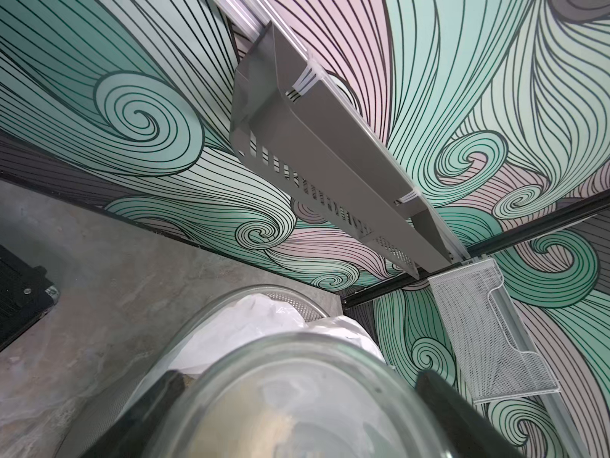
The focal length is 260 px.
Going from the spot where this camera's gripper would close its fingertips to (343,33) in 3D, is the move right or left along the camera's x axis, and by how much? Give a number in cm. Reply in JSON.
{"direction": "right", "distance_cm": 4.6}

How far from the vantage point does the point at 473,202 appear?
573mm

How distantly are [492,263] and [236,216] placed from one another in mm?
600

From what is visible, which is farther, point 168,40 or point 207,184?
point 207,184

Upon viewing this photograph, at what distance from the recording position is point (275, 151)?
8.23 inches

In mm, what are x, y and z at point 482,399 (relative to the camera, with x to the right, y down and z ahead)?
(380, 342, 554)

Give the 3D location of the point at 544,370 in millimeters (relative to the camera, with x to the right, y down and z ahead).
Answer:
(461, 254, 503)

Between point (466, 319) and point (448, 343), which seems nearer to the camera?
point (466, 319)

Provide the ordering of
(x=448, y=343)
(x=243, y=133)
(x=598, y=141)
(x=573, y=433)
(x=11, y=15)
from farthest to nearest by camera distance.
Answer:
(x=448, y=343), (x=573, y=433), (x=598, y=141), (x=11, y=15), (x=243, y=133)

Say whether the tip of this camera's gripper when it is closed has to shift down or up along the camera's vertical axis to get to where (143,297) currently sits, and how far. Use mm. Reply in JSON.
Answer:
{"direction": "down", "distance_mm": 54}

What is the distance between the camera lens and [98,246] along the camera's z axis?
39.6cm

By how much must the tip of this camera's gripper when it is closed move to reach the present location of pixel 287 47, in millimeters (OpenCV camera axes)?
(-15, -222, 165)

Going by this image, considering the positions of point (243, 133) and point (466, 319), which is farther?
point (466, 319)

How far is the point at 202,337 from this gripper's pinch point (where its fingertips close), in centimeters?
12.0

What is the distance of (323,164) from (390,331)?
72.0cm

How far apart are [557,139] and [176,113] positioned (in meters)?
0.615

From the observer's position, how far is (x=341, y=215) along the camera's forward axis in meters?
0.287

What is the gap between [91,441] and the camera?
0.166 meters

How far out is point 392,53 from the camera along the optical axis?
0.316 m

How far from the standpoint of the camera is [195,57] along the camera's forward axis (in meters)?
0.294

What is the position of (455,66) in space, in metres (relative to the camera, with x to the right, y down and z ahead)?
(0.191, -0.194, 0.337)

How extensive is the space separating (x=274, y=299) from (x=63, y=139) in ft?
1.189

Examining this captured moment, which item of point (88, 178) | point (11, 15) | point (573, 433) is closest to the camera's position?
point (11, 15)

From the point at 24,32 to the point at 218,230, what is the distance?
1.183ft

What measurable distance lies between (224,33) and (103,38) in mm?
126

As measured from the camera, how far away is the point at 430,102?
37.4 cm

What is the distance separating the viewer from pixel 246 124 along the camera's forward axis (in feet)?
0.675
